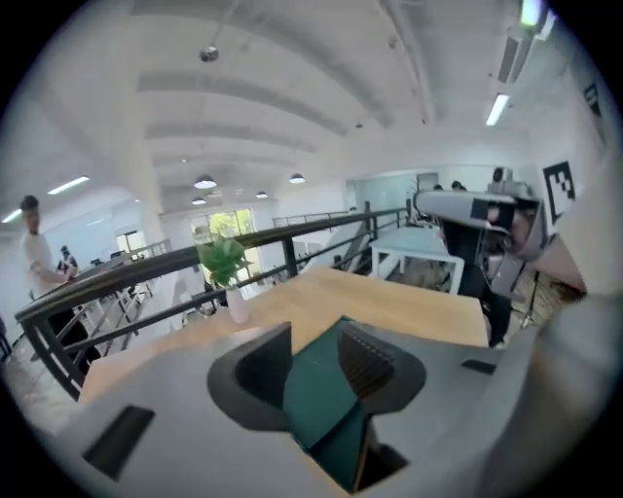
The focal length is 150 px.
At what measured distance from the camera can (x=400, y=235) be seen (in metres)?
1.518

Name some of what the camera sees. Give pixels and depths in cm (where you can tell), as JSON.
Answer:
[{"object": "potted plant", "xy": [224, 263], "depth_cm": 32.4}, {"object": "dark green box", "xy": [316, 389]}]

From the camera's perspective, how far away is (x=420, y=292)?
479mm

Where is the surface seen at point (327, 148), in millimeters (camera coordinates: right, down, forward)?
(553, -3715, 4764)

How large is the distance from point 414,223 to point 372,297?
7.791 ft

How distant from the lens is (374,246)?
1323 mm

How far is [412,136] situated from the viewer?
9.650 feet

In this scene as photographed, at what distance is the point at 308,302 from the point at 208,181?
3.920 m

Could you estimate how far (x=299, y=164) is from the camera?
227.99 inches

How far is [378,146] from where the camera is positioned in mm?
3716

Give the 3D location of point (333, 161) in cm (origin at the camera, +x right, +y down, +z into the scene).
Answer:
(76.3, -319.5, 487.8)

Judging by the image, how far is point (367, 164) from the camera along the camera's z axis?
4194 millimetres

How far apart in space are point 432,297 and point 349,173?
16.862 ft

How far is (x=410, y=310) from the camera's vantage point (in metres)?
0.404

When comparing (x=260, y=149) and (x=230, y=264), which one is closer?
(x=230, y=264)

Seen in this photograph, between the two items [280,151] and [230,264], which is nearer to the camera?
[230,264]

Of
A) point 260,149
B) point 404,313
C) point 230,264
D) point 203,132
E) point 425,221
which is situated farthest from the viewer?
point 260,149

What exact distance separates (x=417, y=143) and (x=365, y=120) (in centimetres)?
154.8
